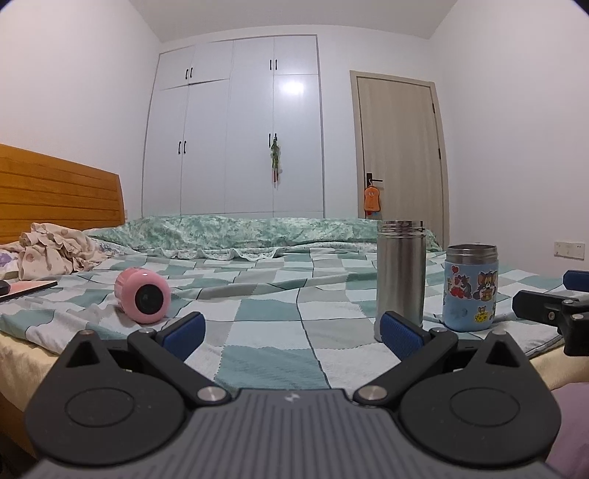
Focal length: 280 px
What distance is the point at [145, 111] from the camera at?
~2.24 metres
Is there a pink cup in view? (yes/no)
yes
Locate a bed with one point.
[258, 332]
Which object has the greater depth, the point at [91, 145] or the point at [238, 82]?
the point at [238, 82]
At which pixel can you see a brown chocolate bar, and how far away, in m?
brown chocolate bar not found
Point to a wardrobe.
[236, 125]
